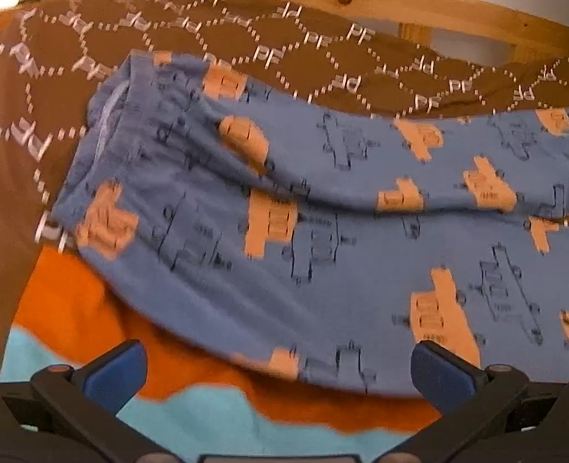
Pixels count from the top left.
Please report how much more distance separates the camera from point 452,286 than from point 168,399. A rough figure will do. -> 9cm
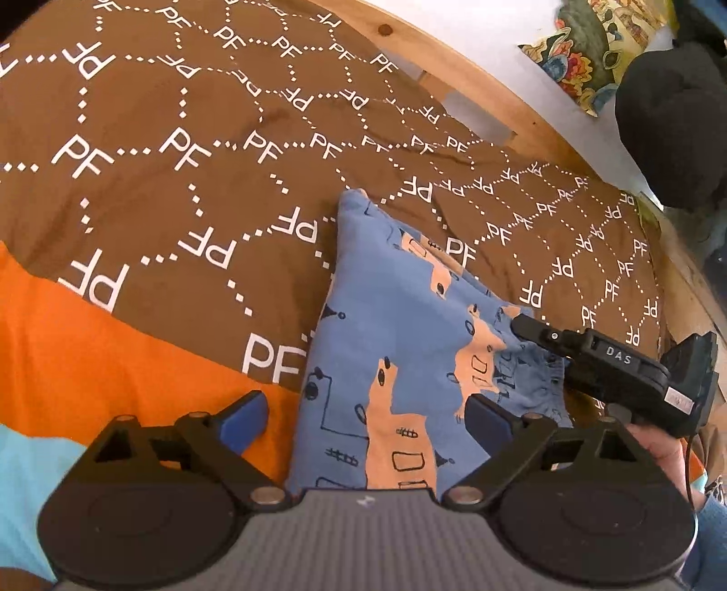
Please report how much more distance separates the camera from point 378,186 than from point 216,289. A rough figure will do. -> 13cm
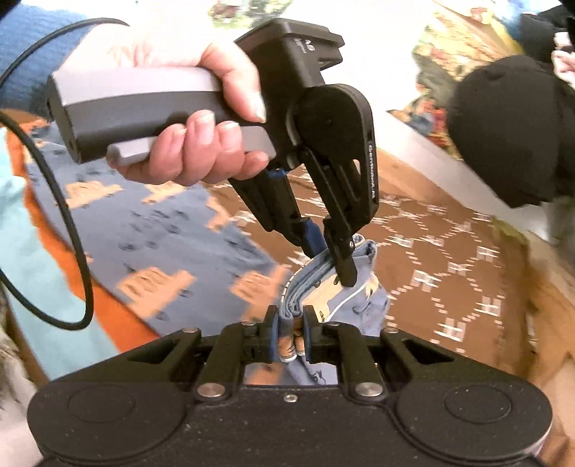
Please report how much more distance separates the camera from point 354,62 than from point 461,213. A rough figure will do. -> 9cm
